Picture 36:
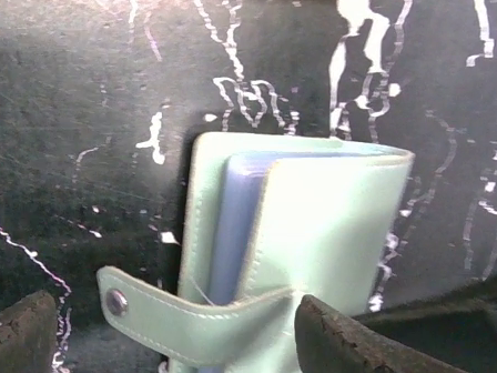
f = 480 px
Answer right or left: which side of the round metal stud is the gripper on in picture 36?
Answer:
right
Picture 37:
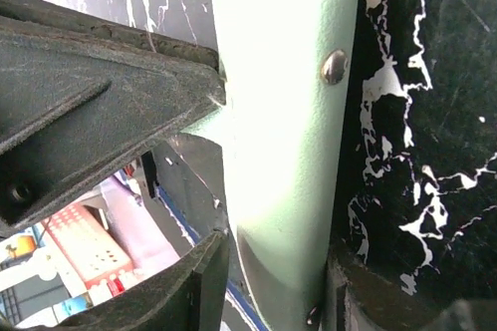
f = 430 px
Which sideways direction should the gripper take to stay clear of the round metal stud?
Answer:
left
